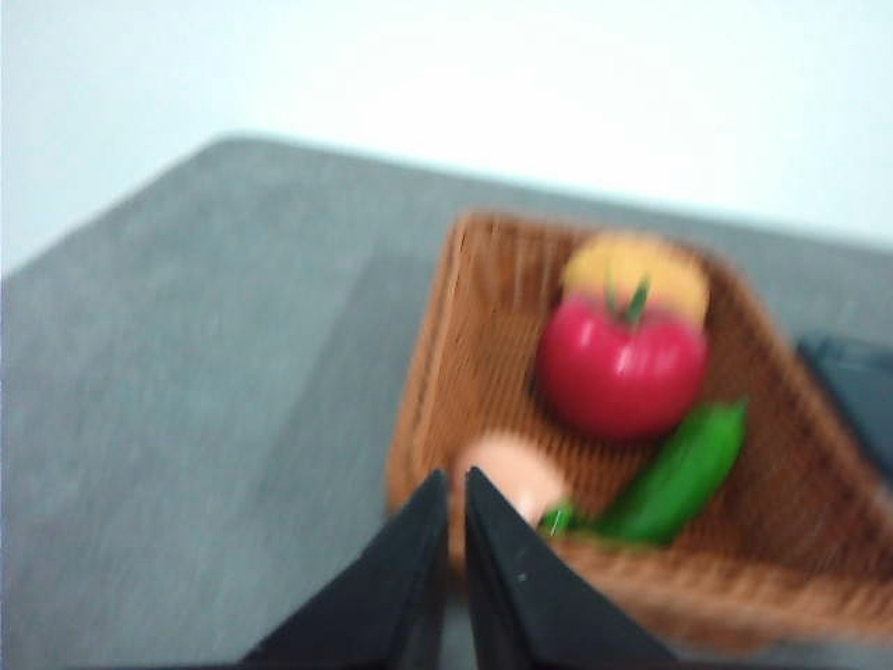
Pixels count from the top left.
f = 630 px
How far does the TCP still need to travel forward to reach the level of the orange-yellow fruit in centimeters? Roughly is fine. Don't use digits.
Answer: Twenty-nine centimetres.
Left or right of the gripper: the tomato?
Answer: Right.
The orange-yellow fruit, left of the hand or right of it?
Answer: Right.
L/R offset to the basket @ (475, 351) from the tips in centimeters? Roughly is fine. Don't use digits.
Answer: Right by one centimetre.
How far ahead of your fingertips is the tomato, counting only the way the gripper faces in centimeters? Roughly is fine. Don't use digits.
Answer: Nineteen centimetres.
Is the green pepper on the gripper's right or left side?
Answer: Right.
